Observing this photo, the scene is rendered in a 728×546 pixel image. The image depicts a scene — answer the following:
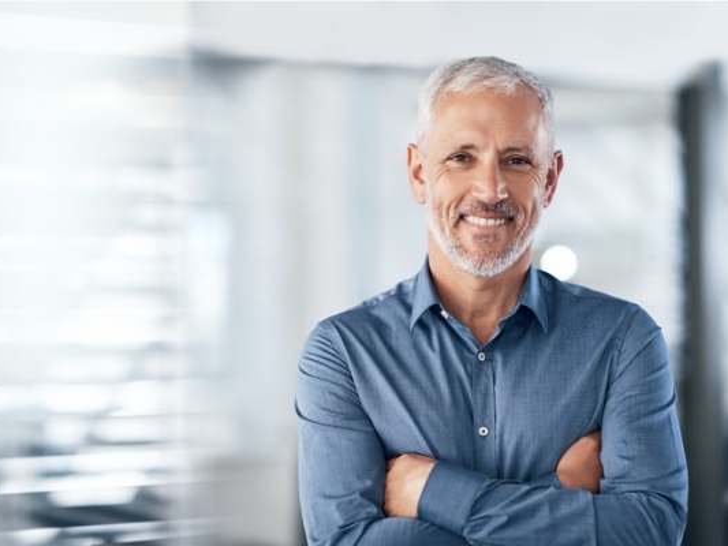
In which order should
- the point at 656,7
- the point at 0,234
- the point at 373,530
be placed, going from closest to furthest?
the point at 373,530 → the point at 0,234 → the point at 656,7

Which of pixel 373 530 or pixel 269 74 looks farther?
pixel 269 74

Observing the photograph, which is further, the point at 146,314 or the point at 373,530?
the point at 146,314

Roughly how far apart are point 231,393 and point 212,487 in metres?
0.32

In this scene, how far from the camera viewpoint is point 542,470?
143 cm

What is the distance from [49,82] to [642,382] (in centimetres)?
237

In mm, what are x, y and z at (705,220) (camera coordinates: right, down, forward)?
(1320, -203, 3747)

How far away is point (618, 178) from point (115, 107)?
73.8 inches

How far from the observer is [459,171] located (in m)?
1.44

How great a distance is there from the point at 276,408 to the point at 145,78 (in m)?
1.19

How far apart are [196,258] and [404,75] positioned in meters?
0.99

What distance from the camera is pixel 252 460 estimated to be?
11.0 ft

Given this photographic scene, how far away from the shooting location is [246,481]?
3.34 metres

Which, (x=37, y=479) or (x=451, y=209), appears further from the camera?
(x=37, y=479)

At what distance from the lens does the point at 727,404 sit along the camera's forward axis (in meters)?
3.77

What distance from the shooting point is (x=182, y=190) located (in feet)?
10.7

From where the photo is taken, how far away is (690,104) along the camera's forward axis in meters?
3.77

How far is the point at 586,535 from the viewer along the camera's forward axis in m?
1.34

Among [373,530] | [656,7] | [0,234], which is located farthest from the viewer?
[656,7]

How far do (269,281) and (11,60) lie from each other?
3.57 feet

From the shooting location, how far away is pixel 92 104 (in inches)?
126

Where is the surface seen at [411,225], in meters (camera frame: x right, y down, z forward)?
(0.17, -0.17, 3.47)

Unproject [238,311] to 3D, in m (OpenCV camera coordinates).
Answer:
(-0.43, 0.13, 3.33)
